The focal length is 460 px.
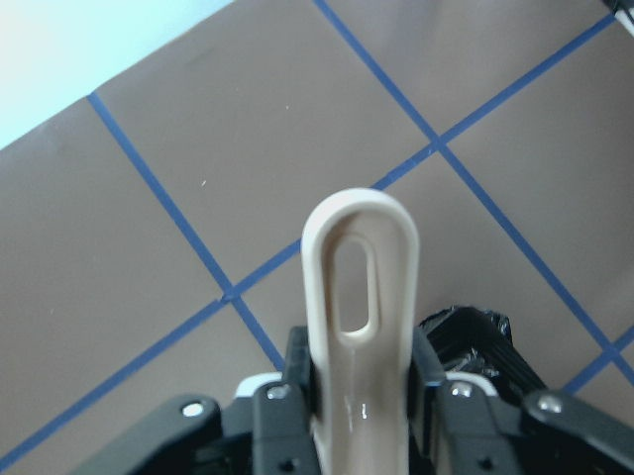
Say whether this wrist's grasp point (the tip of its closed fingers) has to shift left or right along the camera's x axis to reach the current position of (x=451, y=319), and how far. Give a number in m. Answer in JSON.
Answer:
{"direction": "right", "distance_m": 0.079}

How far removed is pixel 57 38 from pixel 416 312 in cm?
43.8

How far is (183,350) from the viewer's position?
1.307ft

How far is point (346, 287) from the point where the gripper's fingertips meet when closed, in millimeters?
252

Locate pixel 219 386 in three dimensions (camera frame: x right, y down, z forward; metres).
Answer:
(-0.089, 0.127, 0.392)

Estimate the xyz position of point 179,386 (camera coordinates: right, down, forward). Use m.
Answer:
(-0.123, 0.127, 0.392)

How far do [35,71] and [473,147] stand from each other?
1.413 feet

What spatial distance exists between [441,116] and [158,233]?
287mm

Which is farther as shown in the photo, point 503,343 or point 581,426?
point 503,343

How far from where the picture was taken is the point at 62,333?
40.0 cm

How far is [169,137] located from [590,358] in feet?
1.407

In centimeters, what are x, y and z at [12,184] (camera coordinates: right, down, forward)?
(-28.9, -4.8, 42.7)

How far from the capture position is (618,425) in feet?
0.312

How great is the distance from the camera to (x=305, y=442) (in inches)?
3.25

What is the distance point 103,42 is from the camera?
0.457 m

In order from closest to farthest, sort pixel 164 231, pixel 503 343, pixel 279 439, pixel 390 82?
pixel 279 439 → pixel 503 343 → pixel 164 231 → pixel 390 82

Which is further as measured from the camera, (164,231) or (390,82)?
(390,82)

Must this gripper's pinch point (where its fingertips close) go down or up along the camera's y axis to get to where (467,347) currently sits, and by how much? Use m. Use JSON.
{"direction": "down", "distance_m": 0.037}

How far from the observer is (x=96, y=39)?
45.8cm

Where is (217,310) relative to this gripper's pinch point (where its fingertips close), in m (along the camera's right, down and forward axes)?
(-0.105, 0.026, 0.246)

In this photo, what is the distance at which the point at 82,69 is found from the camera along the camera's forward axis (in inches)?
17.77

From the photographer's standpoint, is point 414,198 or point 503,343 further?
point 414,198

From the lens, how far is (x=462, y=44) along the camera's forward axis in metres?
0.462

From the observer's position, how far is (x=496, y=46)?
1.515 feet

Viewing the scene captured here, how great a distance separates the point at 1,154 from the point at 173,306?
221mm

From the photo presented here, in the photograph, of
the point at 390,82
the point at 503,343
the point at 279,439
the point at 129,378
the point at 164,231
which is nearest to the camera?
the point at 279,439

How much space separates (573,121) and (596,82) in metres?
0.050
